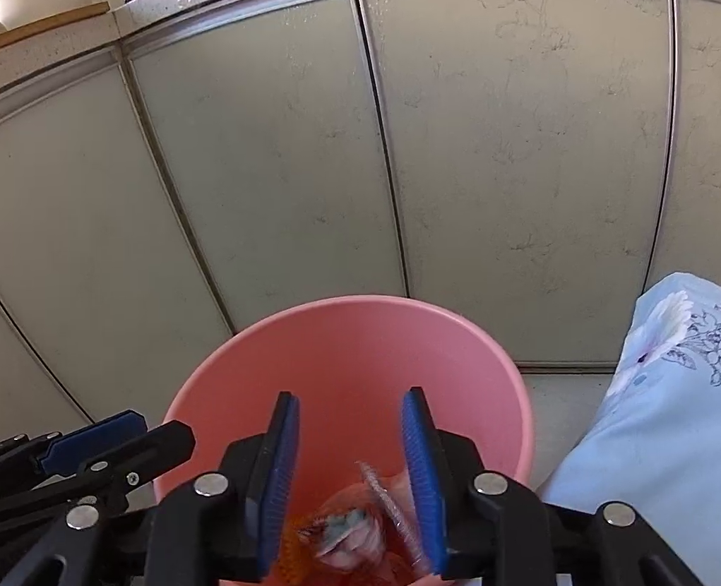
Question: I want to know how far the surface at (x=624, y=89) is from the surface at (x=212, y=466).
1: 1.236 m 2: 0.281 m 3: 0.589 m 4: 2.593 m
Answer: 3

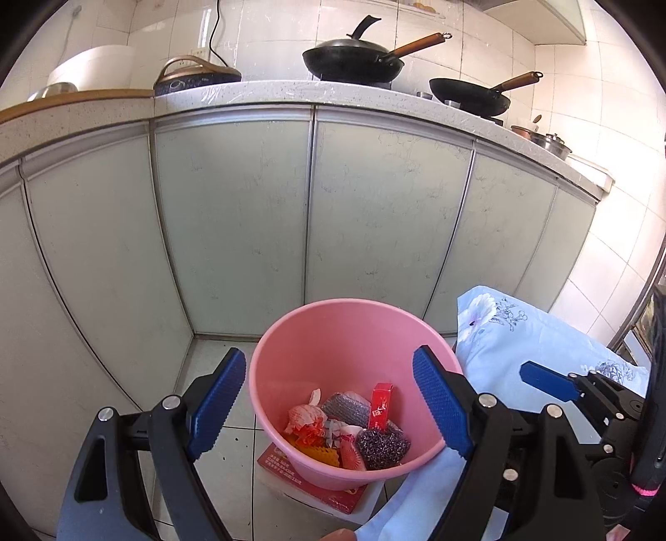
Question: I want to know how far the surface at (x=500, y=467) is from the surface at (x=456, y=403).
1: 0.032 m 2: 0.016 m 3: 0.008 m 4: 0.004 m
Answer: 1

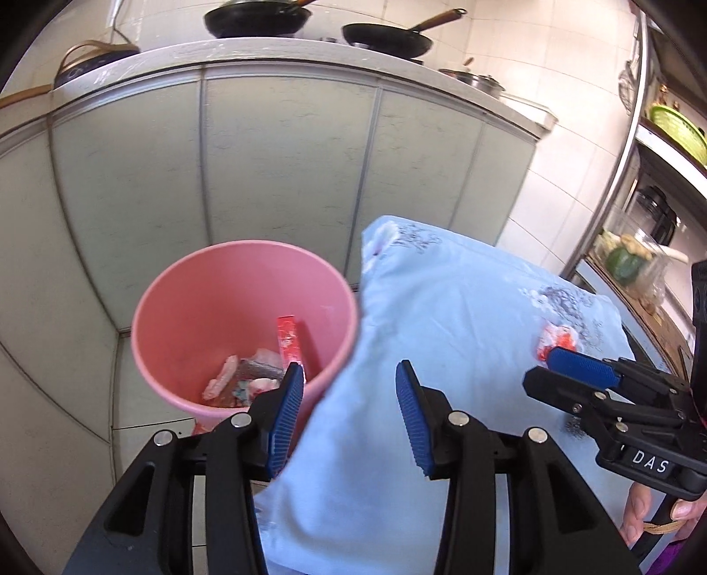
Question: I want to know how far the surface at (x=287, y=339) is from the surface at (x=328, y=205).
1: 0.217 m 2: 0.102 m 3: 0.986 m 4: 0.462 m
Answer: 4

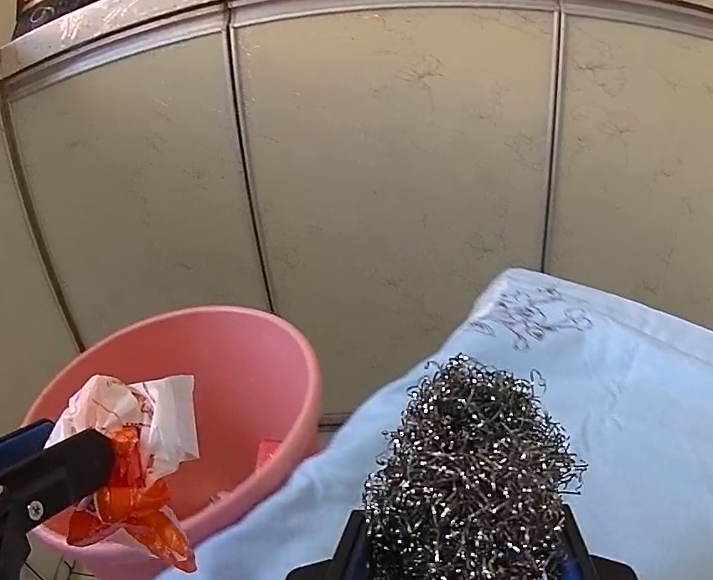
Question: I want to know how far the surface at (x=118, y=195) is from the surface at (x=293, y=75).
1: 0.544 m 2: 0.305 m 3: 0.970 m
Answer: 2

